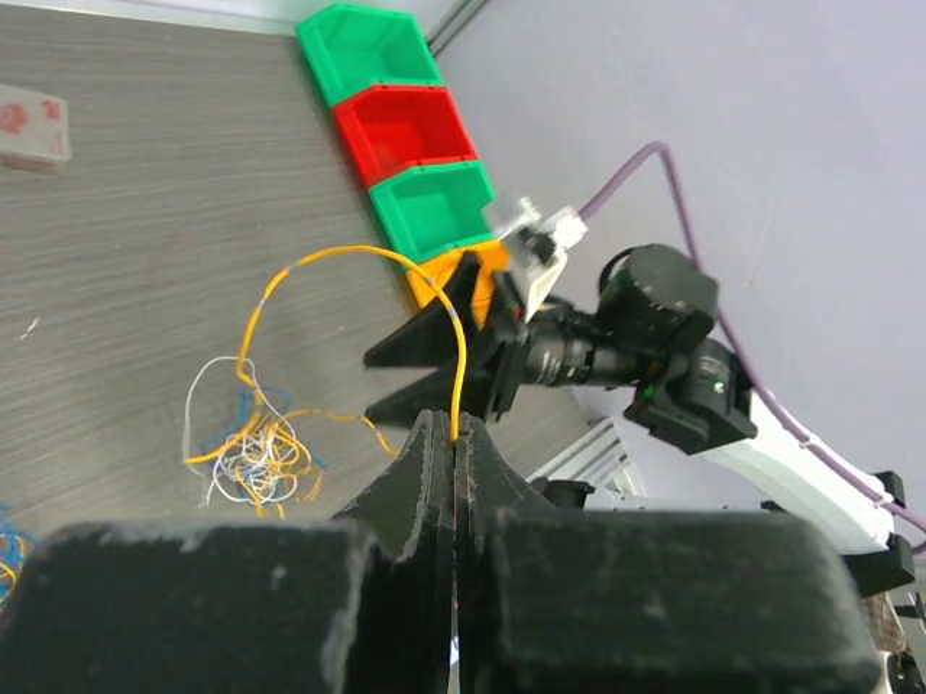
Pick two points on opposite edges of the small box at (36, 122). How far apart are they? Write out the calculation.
Actual span ≈ 7.3 cm
Opposite edges: (36, 93), (36, 169)
Apparent span = 169 − 93 = 76 px
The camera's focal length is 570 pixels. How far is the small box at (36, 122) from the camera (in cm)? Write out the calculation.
Distance from the camera = focal length × actual span / apparent span = 570 × 7.3 / 76 = 54.8 cm
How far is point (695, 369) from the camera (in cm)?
40.8
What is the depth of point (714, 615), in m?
0.031
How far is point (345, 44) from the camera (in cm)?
81.4
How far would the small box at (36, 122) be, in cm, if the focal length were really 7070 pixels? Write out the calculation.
Distance from the camera = focal length × actual span / apparent span = 7070 × 7.3 / 76 = 679.1 cm
